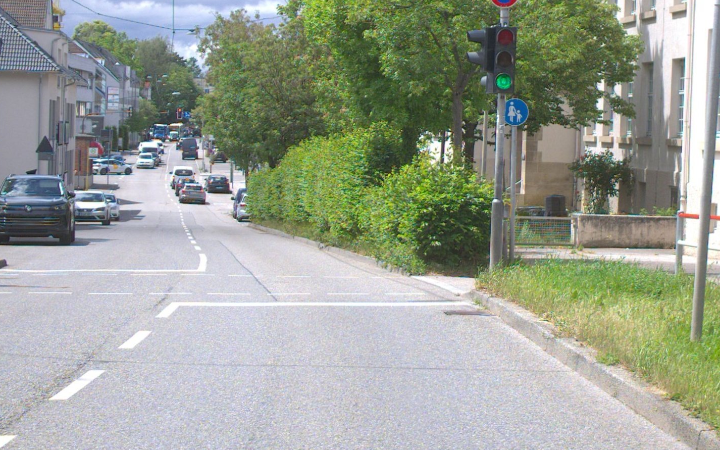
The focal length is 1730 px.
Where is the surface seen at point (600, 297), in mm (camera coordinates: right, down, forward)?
(2316, 695, 16643)

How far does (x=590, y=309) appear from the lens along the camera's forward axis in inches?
639

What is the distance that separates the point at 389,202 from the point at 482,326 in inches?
492

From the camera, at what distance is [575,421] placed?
10626mm

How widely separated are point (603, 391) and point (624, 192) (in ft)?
146

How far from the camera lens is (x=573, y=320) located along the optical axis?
15502 millimetres

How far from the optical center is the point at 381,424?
34.5ft

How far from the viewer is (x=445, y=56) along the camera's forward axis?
89.5 feet

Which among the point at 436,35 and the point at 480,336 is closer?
the point at 480,336

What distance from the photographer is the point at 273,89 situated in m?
64.2

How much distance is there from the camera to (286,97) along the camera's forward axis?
6441 cm

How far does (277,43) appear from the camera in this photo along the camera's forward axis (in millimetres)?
65702

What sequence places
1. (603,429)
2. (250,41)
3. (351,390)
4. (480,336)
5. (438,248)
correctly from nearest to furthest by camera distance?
(603,429) → (351,390) → (480,336) → (438,248) → (250,41)

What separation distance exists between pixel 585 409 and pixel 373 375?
7.29 feet

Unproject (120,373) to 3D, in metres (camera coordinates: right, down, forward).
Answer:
(-1.76, 1.09, 12.78)

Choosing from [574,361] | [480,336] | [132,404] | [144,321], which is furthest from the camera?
[144,321]

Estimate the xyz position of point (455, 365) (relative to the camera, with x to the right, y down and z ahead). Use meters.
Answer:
(0.74, 1.09, 13.52)

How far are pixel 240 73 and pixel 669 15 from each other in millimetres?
24659

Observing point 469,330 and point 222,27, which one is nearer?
point 469,330

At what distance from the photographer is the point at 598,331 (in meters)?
13.7

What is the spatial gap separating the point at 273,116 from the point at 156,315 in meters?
49.3

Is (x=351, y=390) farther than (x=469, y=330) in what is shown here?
No

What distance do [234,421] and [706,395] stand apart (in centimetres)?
281
